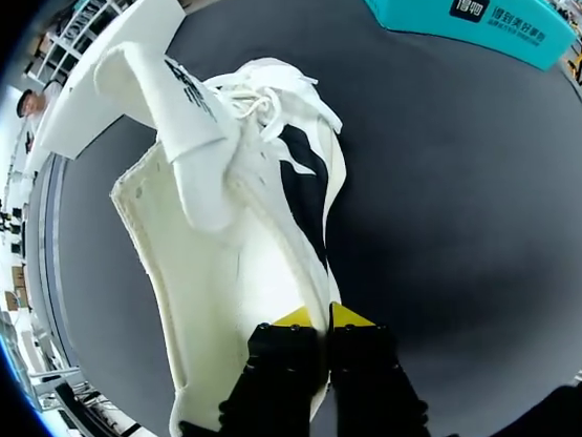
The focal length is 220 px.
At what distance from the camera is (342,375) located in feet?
0.20

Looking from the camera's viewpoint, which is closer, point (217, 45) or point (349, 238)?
point (349, 238)

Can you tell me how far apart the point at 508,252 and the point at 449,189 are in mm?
103

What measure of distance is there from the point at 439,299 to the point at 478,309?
0.175 feet

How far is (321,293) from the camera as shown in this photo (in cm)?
9.7

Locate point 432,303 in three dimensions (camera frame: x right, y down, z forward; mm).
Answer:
(129, 80, 163)

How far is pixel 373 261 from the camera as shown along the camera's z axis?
182 millimetres

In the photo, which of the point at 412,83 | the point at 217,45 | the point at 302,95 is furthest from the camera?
the point at 217,45

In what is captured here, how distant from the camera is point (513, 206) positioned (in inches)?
5.85

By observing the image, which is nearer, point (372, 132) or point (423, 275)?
point (423, 275)

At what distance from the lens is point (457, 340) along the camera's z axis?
150 millimetres

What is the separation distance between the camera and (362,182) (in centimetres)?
19.2

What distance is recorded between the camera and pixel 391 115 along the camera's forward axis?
0.632ft

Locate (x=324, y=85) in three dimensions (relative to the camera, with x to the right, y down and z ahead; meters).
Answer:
(0.033, -0.149, 0.213)

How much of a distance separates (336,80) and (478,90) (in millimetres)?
192

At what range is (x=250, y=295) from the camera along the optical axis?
14.6 cm

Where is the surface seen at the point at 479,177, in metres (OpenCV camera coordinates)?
(0.193, -0.045, 0.163)

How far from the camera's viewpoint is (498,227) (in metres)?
0.15

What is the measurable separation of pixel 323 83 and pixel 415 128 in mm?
113

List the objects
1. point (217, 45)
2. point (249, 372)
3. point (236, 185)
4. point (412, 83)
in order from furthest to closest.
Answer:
1. point (217, 45)
2. point (412, 83)
3. point (236, 185)
4. point (249, 372)

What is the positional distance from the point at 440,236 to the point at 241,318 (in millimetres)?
186

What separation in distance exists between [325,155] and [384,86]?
14.0 cm

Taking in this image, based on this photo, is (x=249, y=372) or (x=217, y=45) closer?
(x=249, y=372)
